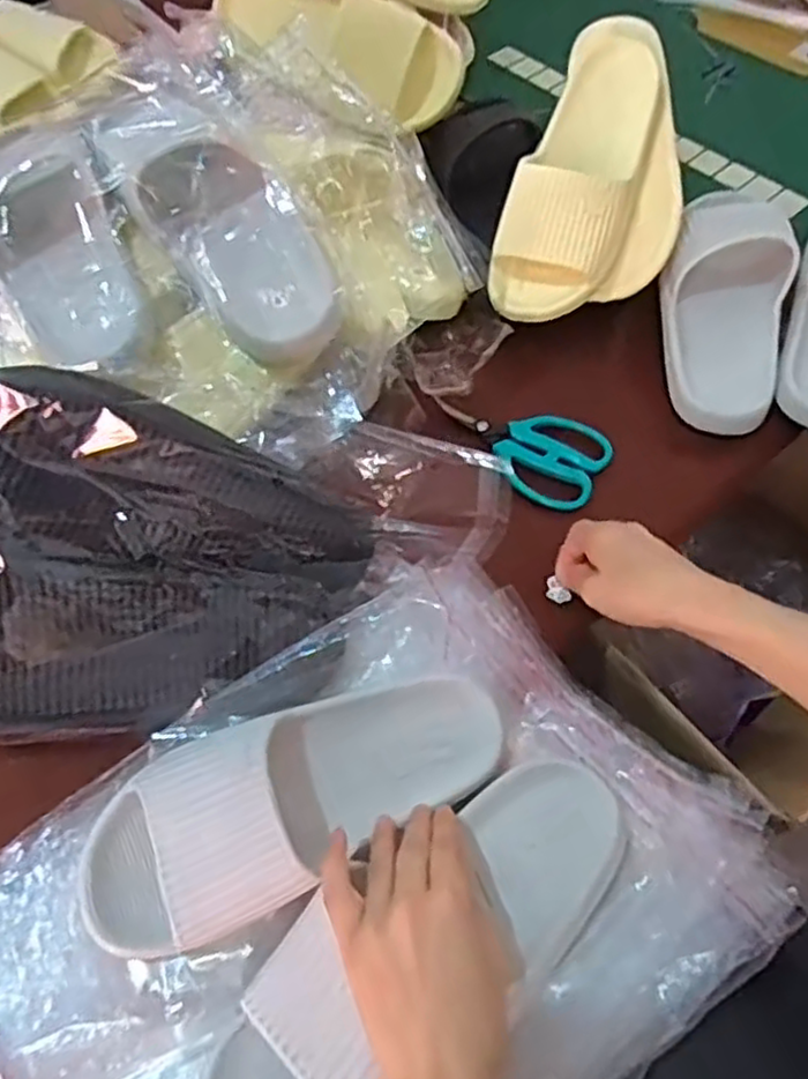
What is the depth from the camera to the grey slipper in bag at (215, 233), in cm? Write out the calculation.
Edges: (120, 99), (320, 355)
Real size parallel to the image plane ≈ 23.0 cm
Apparent size = √((320 - 120)² + (355 - 99)²) = 325 px
Focal length ≈ 790 px
Distance = focal length · real size / apparent size = 790 · 23.0 / 325 = 55.9 cm
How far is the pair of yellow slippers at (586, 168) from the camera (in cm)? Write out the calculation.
Edges: (637, 17), (534, 324)
Real size parallel to the image plane ≈ 28.7 cm
Apparent size = √((637 - 534)² + (324 - 17)²) = 324 px
Distance = focal length · real size / apparent size = 790 · 28.7 / 324 = 70.0 cm
